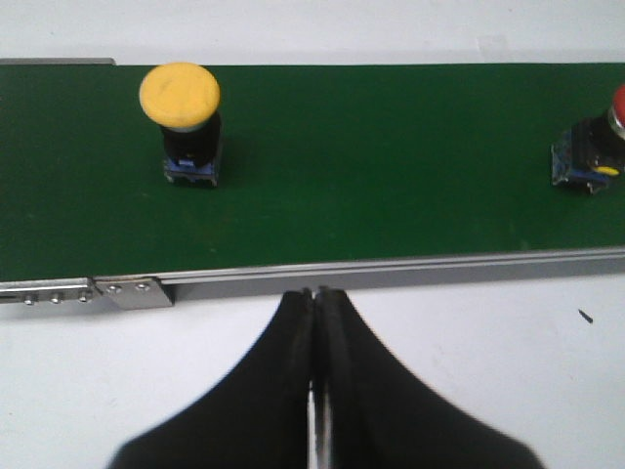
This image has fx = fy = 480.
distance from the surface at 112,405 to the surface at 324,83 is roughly 25.2cm
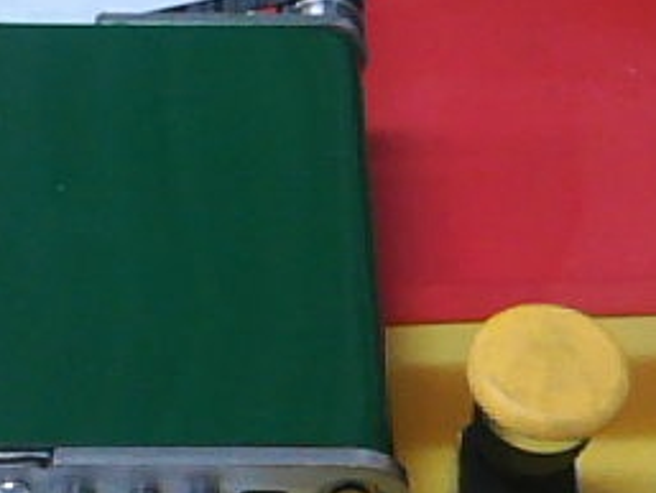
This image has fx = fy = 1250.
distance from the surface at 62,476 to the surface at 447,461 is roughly 12.4cm
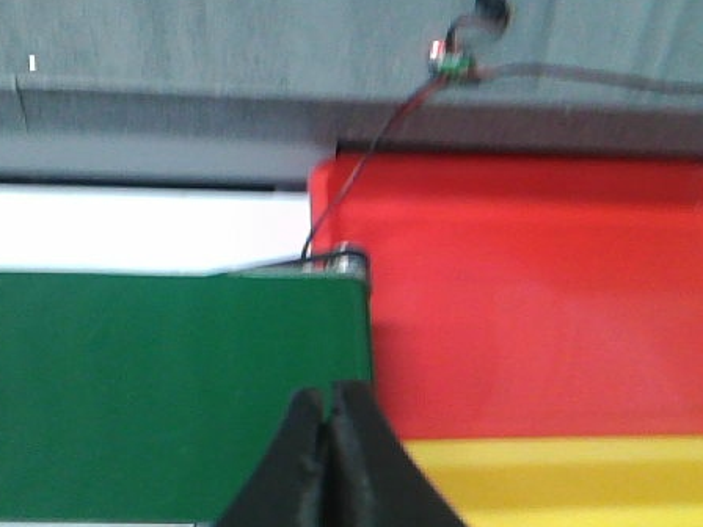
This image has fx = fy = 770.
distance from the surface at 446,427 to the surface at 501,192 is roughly 21.4cm
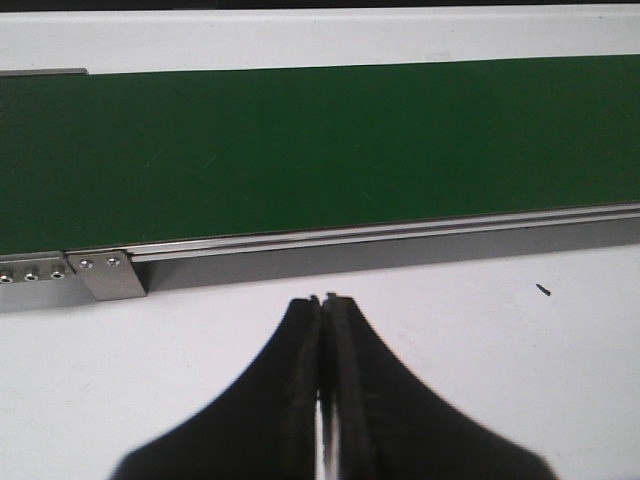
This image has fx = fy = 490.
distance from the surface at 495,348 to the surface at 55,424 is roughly 29.6cm
